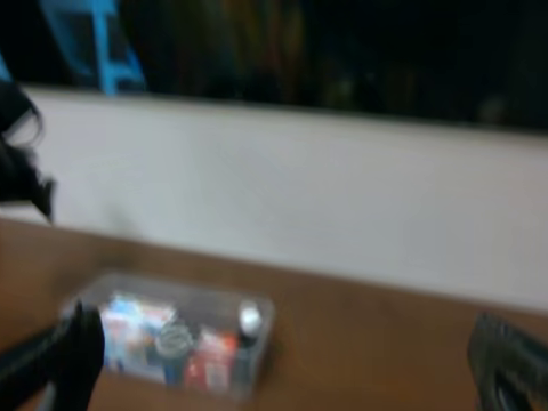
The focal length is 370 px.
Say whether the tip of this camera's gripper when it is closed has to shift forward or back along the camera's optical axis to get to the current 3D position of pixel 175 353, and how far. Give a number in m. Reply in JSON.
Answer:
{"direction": "forward", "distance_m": 0.460}

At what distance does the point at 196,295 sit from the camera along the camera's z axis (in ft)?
2.15

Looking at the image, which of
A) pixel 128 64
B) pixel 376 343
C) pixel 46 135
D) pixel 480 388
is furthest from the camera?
pixel 46 135

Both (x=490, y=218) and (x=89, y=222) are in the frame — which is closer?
(x=490, y=218)

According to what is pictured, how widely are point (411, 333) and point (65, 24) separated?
1.05 meters

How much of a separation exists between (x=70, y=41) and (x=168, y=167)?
388mm

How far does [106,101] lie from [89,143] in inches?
5.05

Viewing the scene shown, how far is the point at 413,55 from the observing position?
737 mm

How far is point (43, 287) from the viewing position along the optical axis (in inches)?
31.96

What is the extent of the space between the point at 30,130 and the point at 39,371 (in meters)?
1.15

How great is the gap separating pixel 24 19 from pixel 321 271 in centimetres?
96.7

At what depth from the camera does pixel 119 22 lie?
0.86 metres

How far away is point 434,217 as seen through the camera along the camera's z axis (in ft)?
2.63

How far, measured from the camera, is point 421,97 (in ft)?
2.49

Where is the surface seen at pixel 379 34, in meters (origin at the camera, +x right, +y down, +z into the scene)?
(0.215, -0.346, 0.740)

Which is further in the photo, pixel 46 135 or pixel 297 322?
pixel 46 135

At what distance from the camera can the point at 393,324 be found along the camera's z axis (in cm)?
74.6

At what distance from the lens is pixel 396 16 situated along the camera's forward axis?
72.0cm

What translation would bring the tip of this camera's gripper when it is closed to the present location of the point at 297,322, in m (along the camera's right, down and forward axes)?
(0.045, 0.199, 0.646)

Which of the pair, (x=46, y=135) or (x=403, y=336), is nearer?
(x=403, y=336)

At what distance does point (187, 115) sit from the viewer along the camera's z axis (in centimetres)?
88.1

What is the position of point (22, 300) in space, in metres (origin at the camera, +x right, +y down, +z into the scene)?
(-0.512, 0.194, 0.765)

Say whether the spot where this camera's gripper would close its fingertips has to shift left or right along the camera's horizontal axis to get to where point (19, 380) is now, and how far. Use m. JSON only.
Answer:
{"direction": "left", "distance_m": 0.049}

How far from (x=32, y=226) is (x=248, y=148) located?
708 millimetres

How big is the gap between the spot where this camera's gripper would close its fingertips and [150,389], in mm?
570

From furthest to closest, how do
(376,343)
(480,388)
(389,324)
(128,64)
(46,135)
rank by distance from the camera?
(46,135) > (128,64) > (389,324) > (376,343) > (480,388)

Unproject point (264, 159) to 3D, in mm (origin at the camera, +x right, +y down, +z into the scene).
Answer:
(-22, -108, 864)
